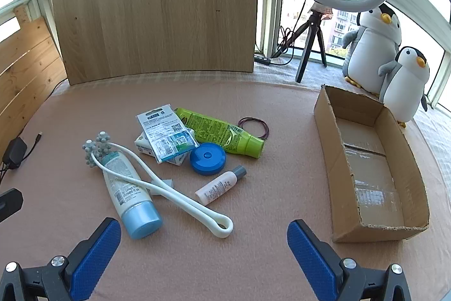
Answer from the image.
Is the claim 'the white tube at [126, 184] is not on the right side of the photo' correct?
yes
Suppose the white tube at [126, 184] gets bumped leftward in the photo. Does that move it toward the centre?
no
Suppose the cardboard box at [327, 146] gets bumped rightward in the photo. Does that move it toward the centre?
no
